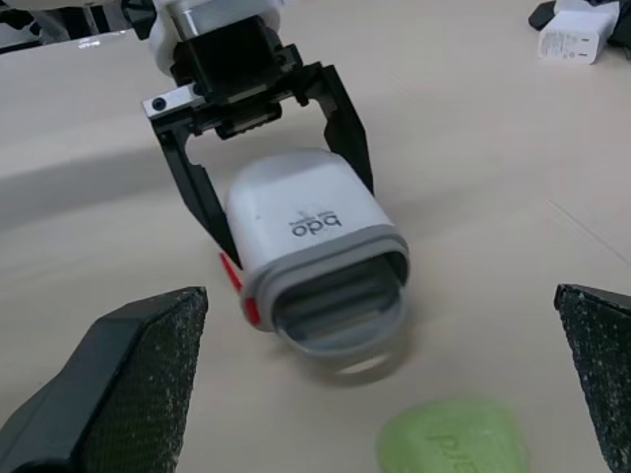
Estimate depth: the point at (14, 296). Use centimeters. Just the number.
29.4
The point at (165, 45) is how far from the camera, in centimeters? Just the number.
23.7
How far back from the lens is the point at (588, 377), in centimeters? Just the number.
8.9
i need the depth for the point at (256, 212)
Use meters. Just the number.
0.225
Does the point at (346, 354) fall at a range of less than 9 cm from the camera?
no
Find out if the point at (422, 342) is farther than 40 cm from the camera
no
